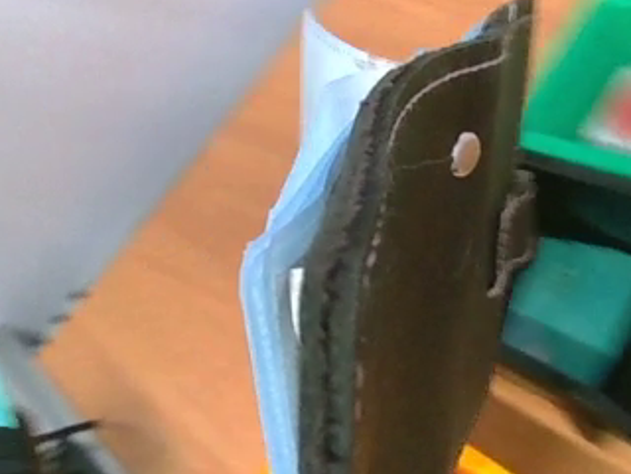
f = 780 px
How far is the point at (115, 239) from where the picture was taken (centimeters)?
About 84.1 centimeters.
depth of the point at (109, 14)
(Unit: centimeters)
The point at (109, 14) sits about 76.2 centimeters away.
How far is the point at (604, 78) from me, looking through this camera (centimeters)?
I'd say 49.6 centimeters.
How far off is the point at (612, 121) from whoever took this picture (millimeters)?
I'd estimate 483 millimeters.
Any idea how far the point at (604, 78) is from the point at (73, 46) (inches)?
I'd say 19.1 inches.
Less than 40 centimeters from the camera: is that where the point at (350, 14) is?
no
